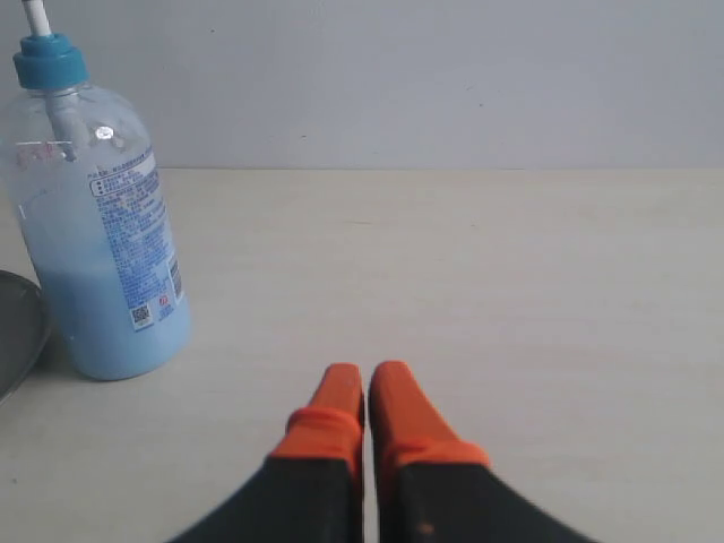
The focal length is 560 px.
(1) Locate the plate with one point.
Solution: (x=17, y=334)
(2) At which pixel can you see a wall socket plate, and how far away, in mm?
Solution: not in the image
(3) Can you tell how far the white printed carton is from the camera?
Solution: not in this picture
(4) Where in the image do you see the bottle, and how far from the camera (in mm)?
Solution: (x=102, y=249), 302 mm
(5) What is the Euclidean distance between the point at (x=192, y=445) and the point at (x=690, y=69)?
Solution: 564 mm
